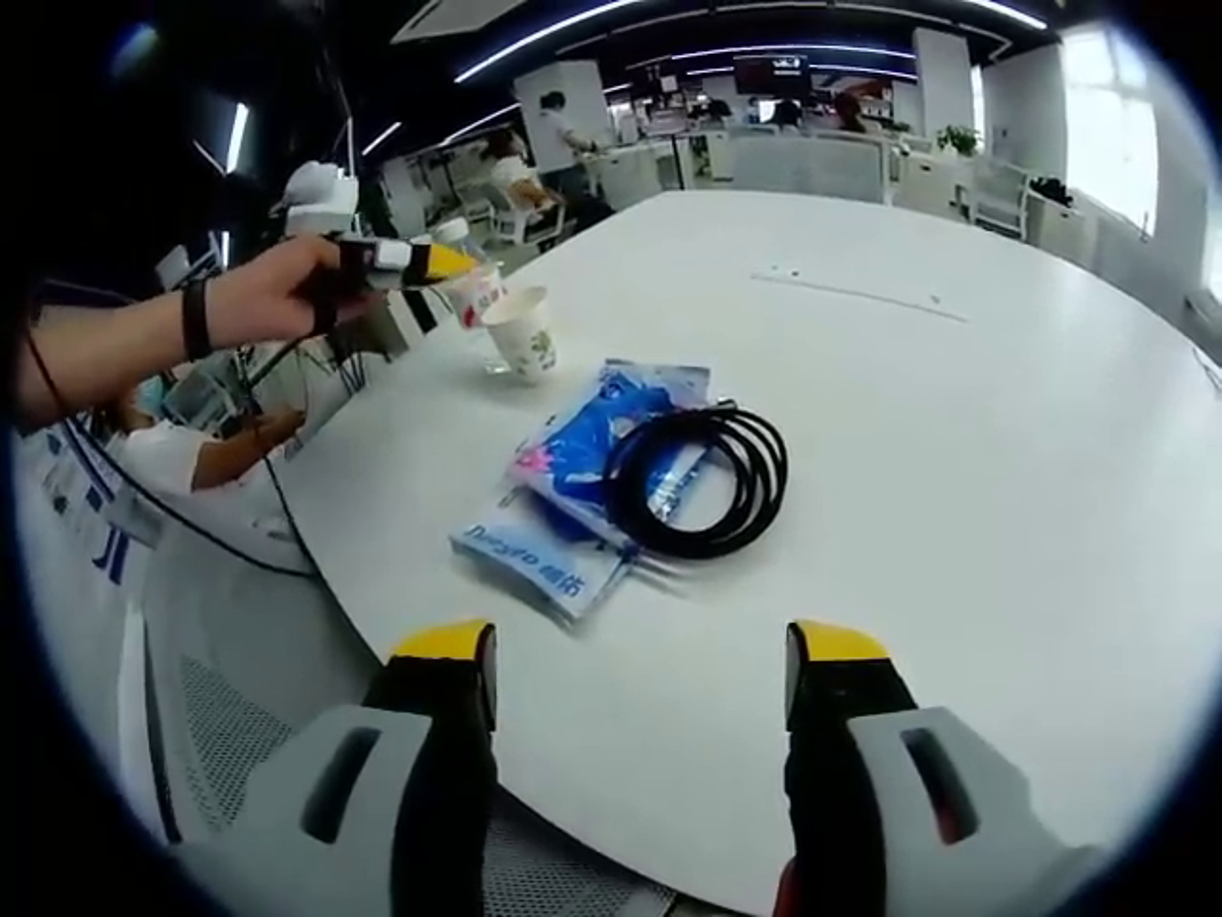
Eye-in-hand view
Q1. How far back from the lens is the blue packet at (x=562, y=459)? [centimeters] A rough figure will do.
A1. Around 28 centimeters.

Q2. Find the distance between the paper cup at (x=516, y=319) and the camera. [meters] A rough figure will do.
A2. Maybe 0.34 meters.

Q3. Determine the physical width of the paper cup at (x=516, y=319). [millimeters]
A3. The paper cup at (x=516, y=319): about 54 millimeters.

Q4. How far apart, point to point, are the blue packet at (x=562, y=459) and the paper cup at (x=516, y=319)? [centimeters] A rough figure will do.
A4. approx 14 centimeters

